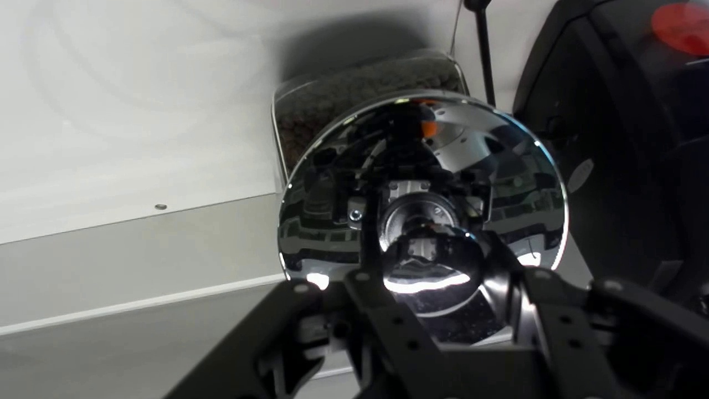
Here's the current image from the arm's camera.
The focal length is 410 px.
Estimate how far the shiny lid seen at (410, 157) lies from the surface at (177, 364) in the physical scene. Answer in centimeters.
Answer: Approximately 35.2 cm.
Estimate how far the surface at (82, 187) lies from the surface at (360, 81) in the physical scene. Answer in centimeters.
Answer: Approximately 31.1 cm.
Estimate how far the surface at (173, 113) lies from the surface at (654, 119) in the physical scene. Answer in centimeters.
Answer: Approximately 34.4 cm.
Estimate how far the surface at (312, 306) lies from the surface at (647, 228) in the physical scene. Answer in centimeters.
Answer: Approximately 23.6 cm.
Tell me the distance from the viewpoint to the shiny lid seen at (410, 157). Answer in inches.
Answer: 6.9 in.
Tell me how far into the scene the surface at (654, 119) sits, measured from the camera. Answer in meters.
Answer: It's about 0.243 m away.
